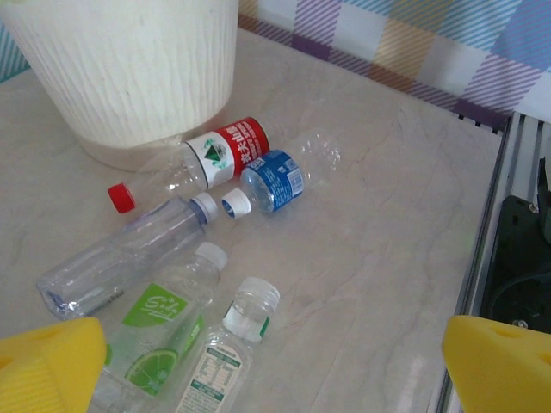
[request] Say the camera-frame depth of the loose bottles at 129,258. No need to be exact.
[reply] 321 mm
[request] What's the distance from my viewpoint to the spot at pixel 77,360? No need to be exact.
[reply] 81 mm
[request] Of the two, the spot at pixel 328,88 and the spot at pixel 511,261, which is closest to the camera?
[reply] the spot at pixel 511,261
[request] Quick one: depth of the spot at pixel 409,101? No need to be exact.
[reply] 577 mm
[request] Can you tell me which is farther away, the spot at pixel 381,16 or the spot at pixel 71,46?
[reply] the spot at pixel 381,16
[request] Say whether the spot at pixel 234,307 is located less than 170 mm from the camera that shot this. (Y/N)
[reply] N
